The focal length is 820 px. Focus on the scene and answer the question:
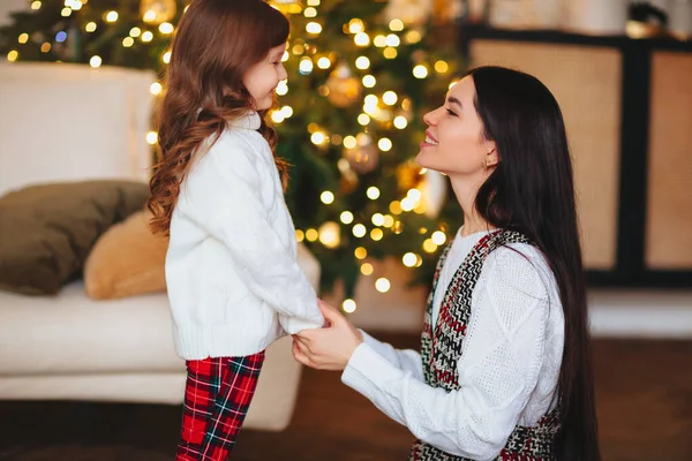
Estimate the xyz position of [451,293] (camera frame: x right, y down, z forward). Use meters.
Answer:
(0.16, 0.10, 1.27)

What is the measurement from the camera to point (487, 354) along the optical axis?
1.16m

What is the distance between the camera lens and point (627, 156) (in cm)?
334

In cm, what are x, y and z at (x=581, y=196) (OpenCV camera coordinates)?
(96, -14, 333)

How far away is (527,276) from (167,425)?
1.39 metres

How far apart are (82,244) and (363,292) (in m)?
1.77

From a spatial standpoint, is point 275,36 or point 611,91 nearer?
point 275,36

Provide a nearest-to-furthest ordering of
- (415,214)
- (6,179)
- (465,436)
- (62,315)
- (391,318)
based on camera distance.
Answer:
(465,436) < (62,315) < (6,179) < (415,214) < (391,318)

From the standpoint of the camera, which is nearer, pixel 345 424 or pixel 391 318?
pixel 345 424

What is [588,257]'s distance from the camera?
338 centimetres

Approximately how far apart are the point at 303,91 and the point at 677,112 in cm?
163

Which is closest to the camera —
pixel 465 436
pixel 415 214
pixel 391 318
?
pixel 465 436

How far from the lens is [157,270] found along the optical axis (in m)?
1.91

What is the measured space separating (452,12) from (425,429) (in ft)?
8.70

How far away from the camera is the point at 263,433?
2.26m

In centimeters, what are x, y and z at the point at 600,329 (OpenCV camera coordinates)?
(111, 43, 359)

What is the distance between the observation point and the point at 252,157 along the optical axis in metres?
1.32

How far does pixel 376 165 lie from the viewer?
3.00m

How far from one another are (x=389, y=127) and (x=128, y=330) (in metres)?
1.35

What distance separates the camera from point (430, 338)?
135 centimetres

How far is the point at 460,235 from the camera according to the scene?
4.51ft

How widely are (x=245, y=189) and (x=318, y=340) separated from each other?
0.27 metres

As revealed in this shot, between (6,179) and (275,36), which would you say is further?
(6,179)
